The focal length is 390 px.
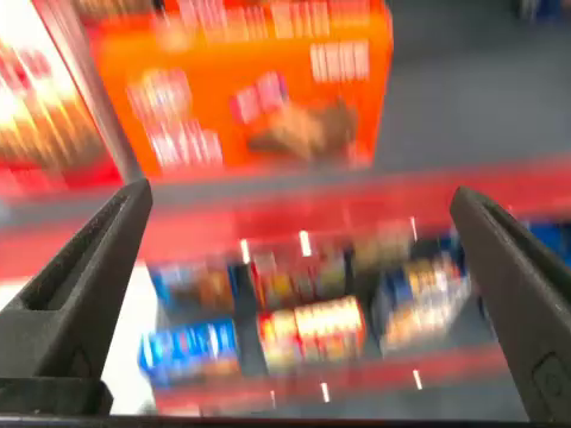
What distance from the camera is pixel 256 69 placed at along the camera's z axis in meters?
0.21

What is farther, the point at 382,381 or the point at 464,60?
the point at 382,381

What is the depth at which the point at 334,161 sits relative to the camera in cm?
25.8

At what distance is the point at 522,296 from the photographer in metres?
0.10

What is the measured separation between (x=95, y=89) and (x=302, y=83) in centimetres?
12.2

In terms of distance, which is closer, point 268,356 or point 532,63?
point 532,63

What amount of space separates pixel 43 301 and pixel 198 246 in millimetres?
168

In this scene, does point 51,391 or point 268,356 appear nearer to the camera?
point 51,391

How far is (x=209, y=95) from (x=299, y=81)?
5.1cm

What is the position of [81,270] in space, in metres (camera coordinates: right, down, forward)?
(-0.048, 0.013, 0.090)

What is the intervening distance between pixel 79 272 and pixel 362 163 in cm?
20.0

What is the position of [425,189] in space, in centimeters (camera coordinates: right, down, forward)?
(8.5, -1.5, 24.1)

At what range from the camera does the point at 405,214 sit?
0.25 meters

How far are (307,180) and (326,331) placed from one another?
0.29 m

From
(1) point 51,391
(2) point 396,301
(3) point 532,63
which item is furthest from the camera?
(2) point 396,301

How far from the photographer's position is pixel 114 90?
0.715 feet

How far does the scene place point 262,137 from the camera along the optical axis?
0.793 ft

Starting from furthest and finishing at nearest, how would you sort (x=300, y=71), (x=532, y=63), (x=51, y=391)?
(x=532, y=63) → (x=300, y=71) → (x=51, y=391)

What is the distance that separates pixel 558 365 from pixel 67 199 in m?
0.28

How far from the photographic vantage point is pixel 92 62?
215 millimetres

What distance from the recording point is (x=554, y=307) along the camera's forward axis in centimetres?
8.5

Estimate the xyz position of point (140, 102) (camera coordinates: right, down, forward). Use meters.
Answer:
(-0.083, -0.064, 0.222)

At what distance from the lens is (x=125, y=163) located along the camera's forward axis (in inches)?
10.28
